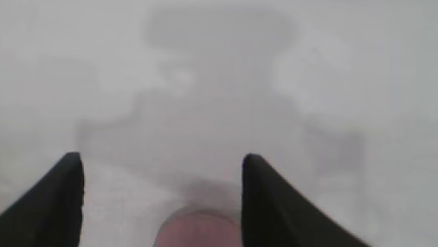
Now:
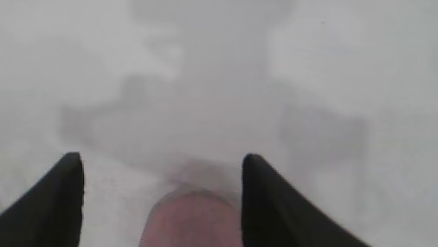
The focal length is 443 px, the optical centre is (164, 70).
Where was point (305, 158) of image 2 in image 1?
[305, 178]
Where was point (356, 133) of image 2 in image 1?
[353, 154]
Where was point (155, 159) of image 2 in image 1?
[163, 178]
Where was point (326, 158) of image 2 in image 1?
[326, 178]
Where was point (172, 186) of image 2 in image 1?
[180, 204]
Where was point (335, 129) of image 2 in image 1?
[333, 150]
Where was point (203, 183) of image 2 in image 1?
[209, 201]
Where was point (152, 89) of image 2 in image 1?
[161, 112]
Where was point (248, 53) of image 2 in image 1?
[251, 78]
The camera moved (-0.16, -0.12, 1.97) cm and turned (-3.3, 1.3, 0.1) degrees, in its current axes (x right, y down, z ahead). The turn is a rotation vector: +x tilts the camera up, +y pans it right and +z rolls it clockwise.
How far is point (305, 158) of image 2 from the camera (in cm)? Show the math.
In image 1: (305, 178)
Lens distortion: small
Without the rotation = (305, 178) rotated by (3.3, -1.3, -0.1) degrees = (293, 150)
Shift in x = 293 - 305 = -12 px
Pixels from centre = 293 - 164 = 129 px
Depth = (focal length × move right - pixels from centre × move ahead) / shift = (443 × (-0.16) - 129 × 1.97) / (-12) = (-70.88 - 254.13) / (-12) = -325.01 / (-12) = 27.1 cm
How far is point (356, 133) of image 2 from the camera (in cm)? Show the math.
In image 1: (353, 154)
Lens distortion: small
Without the rotation = (353, 154) rotated by (3.3, -1.3, -0.1) degrees = (340, 127)
Shift in x = 340 - 356 = -16 px
Pixels from centre = 340 - 164 = 176 px
Depth = (focal length × move right - pixels from centre × move ahead) / shift = (443 × (-0.16) - 176 × 1.97) / (-16) = (-70.88 - 346.72) / (-16) = -417.6 / (-16) = 26.1 cm
